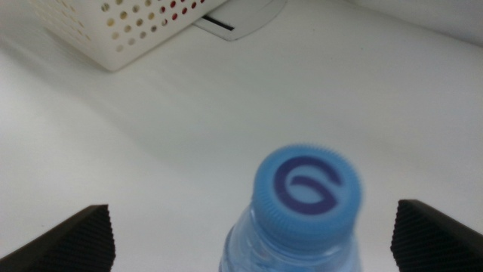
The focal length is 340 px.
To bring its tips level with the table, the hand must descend 131 mm.
